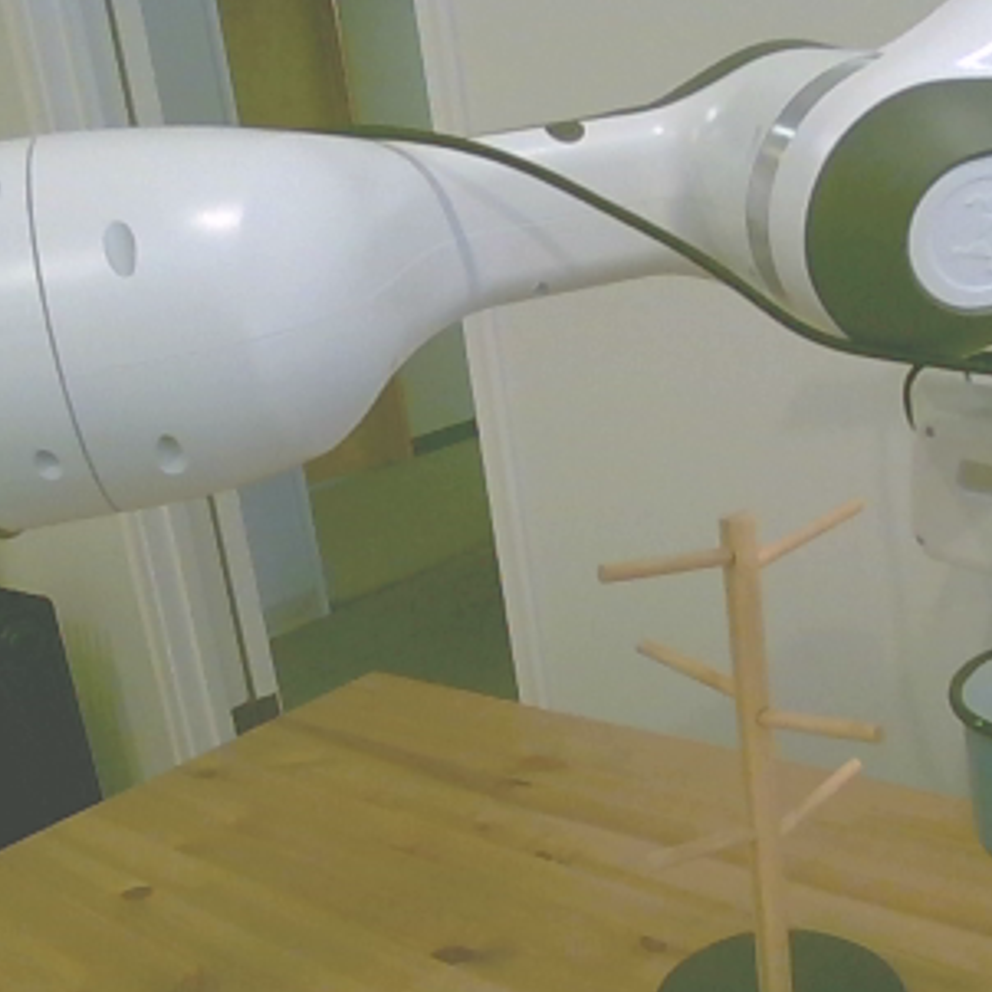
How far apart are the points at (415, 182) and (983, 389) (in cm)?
25.0
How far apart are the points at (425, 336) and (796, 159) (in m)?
0.137
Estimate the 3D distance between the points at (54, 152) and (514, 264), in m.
0.173
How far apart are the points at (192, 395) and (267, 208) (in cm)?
5.4
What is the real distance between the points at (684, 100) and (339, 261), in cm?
18.8
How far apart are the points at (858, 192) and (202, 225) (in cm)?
18.6
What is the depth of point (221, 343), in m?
0.338
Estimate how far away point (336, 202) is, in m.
0.366
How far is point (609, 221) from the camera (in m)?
0.479
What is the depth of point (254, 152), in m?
0.353
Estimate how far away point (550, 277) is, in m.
0.479
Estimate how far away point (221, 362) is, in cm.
34.0
